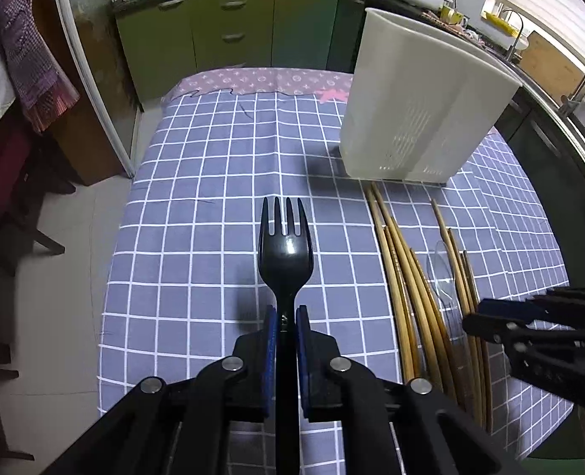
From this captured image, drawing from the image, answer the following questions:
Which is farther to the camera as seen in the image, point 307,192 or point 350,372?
point 307,192

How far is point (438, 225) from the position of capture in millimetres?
237

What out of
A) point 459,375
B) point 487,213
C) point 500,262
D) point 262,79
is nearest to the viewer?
point 459,375

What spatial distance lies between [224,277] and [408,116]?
19.5cm

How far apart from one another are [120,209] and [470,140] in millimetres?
1289

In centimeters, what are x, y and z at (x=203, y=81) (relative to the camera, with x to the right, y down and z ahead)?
(-13.5, -24.4, 33.4)

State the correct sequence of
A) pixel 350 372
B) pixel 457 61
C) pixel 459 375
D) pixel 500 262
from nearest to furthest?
pixel 350 372 < pixel 457 61 < pixel 459 375 < pixel 500 262

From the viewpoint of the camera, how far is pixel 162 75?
1.22 metres

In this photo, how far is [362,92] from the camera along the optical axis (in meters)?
0.18

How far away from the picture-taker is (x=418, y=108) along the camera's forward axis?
17.1 cm

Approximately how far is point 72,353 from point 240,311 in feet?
3.60

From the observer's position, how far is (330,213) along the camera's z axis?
23.0 centimetres

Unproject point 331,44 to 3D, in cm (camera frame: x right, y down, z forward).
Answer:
(26.7, -129.3, 137.5)

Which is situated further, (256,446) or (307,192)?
(307,192)

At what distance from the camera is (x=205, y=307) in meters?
0.18

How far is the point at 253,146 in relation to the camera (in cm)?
26.4

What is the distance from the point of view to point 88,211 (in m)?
1.01

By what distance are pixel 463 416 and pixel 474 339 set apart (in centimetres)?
18.3

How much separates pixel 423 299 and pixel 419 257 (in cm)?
4.1

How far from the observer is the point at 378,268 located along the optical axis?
20.9 centimetres

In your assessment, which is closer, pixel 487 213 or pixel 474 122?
pixel 474 122

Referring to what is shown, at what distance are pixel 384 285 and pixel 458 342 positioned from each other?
0.301 ft

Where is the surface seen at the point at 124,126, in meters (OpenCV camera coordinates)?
(-0.871, -0.593, 1.064)
